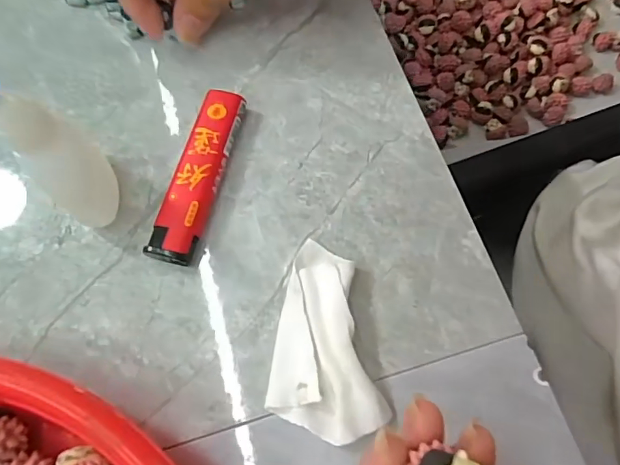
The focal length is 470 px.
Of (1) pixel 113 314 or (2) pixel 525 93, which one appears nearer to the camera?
(1) pixel 113 314

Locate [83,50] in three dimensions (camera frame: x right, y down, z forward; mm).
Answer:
(-111, -89, 232)

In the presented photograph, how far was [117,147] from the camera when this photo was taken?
0.692ft

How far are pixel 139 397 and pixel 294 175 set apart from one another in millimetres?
106

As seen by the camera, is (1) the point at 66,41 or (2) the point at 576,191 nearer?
(1) the point at 66,41

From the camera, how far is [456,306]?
0.182 metres

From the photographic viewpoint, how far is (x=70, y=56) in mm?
231

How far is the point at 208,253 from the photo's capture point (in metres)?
0.192

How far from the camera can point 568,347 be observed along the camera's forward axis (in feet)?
0.950

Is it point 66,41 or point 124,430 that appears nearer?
point 124,430

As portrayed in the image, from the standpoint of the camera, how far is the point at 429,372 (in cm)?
17.4

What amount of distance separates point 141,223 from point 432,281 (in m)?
0.121

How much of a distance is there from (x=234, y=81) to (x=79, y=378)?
143 millimetres

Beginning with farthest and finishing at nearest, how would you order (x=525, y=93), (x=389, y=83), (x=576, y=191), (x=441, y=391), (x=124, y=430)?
(x=525, y=93) > (x=576, y=191) > (x=389, y=83) > (x=441, y=391) > (x=124, y=430)

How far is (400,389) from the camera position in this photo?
6.76 inches

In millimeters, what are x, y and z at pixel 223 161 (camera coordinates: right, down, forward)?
(-36, -30, 199)

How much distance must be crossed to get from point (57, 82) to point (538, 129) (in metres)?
0.445

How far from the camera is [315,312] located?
17.6 centimetres

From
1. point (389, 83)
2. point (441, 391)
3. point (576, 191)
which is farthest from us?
point (576, 191)

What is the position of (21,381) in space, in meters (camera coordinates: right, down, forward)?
(-0.091, 0.047, 0.149)

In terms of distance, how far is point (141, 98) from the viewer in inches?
8.66

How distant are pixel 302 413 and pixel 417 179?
0.105 m

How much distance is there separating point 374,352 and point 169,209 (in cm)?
9.8
